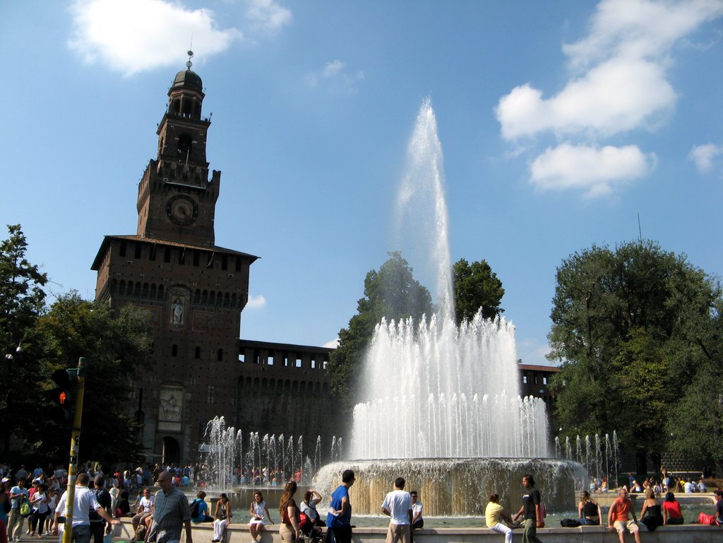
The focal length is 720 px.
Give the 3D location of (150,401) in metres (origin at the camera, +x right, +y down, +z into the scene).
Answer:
(-12.27, 7.55, 42.09)

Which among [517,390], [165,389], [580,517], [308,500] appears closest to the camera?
[308,500]

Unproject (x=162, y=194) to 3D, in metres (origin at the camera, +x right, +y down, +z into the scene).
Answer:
(-13.16, -5.05, 47.69)

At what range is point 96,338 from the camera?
1261 inches

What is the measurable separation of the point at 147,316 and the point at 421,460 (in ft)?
99.0

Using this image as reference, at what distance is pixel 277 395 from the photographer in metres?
46.8

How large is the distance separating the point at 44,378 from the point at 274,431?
69.4 feet

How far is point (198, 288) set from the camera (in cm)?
4525

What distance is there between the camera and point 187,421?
42500 millimetres

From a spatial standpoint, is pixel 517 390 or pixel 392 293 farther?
pixel 392 293

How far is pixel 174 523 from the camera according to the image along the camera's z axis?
7.17 meters

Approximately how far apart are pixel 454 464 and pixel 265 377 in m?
32.5

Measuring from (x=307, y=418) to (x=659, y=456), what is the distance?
860 inches

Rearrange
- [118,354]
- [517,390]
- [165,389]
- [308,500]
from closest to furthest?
[308,500]
[517,390]
[118,354]
[165,389]

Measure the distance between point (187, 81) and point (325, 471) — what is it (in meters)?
39.6

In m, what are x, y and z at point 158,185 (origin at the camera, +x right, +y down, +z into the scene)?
(-13.38, -5.65, 47.62)

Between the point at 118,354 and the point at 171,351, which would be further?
the point at 171,351

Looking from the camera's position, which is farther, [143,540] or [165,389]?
[165,389]

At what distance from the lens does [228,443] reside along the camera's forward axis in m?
43.0

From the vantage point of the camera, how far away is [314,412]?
156ft

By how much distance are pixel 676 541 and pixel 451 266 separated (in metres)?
16.2

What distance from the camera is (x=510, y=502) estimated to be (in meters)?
15.0

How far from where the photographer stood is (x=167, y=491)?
23.8 ft
